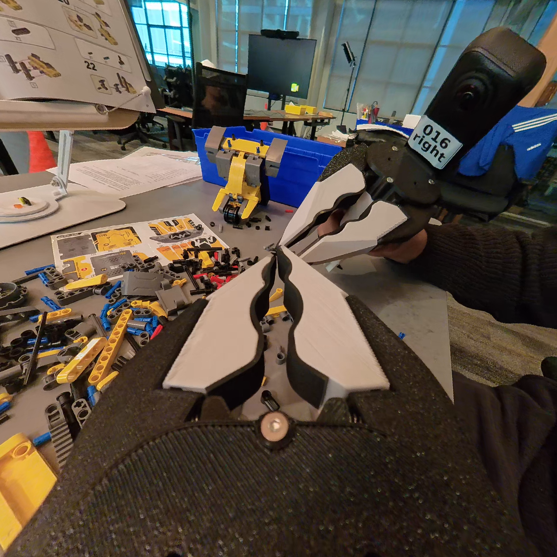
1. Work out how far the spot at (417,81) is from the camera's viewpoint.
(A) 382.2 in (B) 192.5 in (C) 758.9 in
B
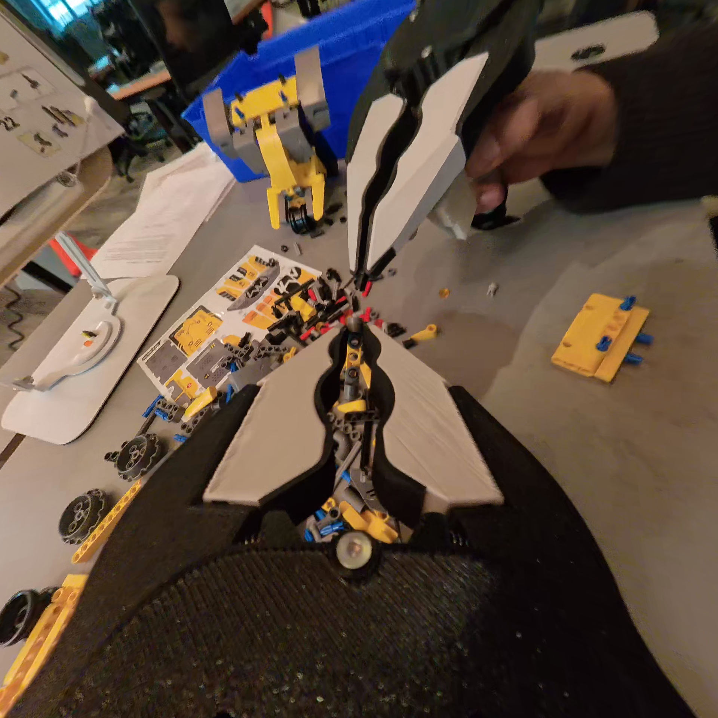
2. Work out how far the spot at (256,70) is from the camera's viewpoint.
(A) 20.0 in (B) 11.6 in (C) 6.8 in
A
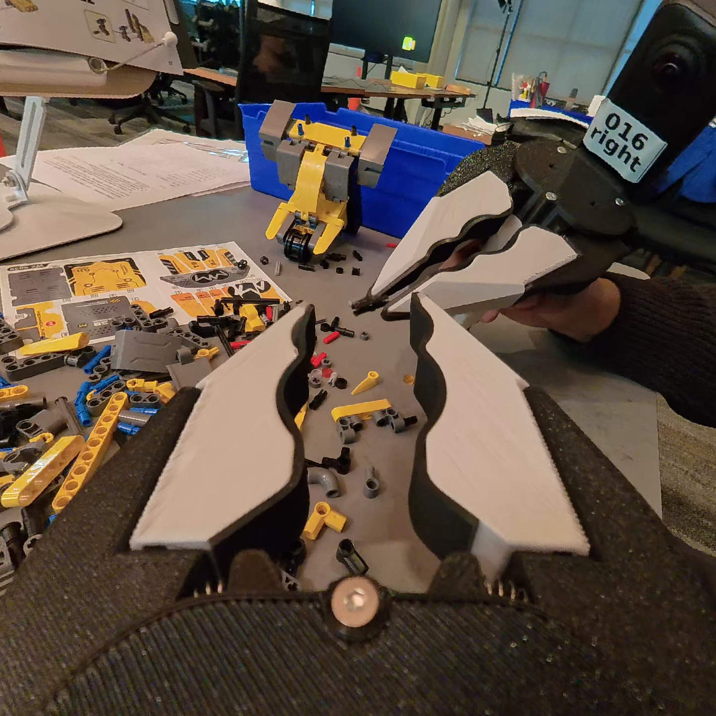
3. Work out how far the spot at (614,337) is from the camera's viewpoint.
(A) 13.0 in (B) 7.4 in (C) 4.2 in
A
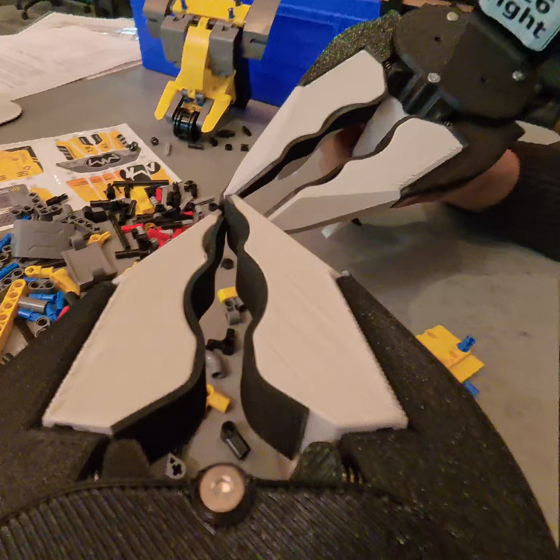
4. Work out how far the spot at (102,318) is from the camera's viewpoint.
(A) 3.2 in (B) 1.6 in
A
